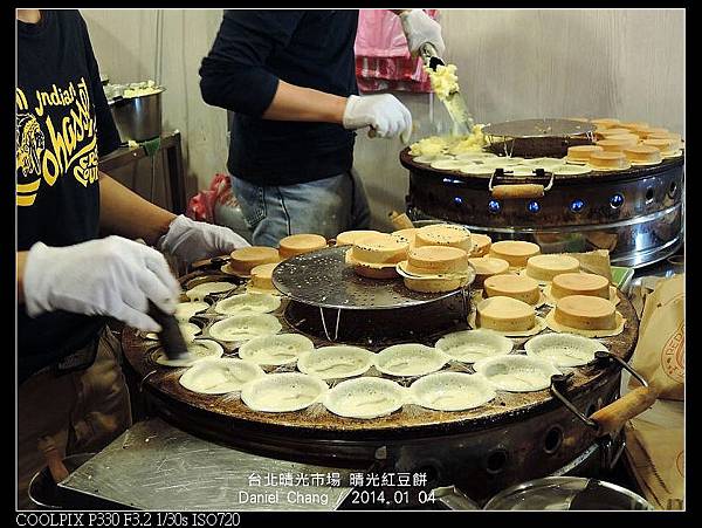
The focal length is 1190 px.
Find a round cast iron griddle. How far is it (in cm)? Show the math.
Pixel: (360, 427)
Edge pixels: (150, 392), (617, 375)
Apparent span = √((617 − 150)² + (392 − 375)²) = 467 px
Physical span ≈ 48.9 cm
Distance = focal length × physical span / apparent span = 1190 × 48.9 / 467 = 124.6 cm
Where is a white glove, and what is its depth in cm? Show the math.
Pixel: (100, 280)
Edge pixels: (25, 274), (179, 287)
Apparent span = √((179 − 25)² + (287 − 274)²) = 155 px
Physical span ≈ 16.3 cm
Distance = focal length × physical span / apparent span = 1190 × 16.3 / 155 = 125.1 cm
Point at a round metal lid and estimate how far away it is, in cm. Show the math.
Pixel: (343, 283)
Edge pixels: (273, 272), (455, 293)
Apparent span = √((455 − 273)² + (293 − 272)²) = 183 px
Physical span ≈ 21.9 cm
Distance = focal length × physical span / apparent span = 1190 × 21.9 / 183 = 142.4 cm
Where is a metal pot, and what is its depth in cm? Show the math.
Pixel: (568, 495)
Edge pixels: (490, 499), (652, 506)
Apparent span = √((652 − 490)² + (506 − 499)²) = 162 px
Physical span ≈ 17.1 cm
Distance = focal length × physical span / apparent span = 1190 × 17.1 / 162 = 125.6 cm
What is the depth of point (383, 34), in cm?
238.3
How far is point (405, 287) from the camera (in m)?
1.407
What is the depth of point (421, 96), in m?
2.574
